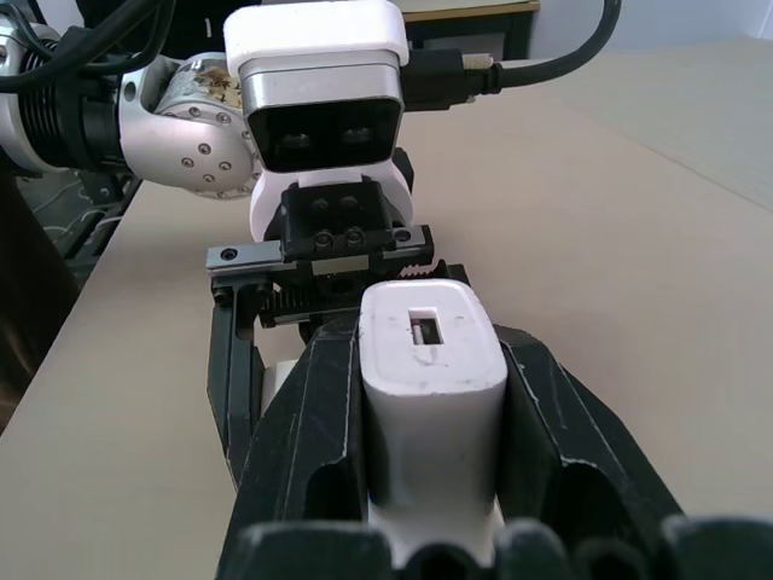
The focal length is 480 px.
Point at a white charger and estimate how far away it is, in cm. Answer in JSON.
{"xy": [433, 365], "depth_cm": 7.1}
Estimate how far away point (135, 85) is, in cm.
21.9
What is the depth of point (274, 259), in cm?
15.2
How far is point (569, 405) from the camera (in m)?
0.07
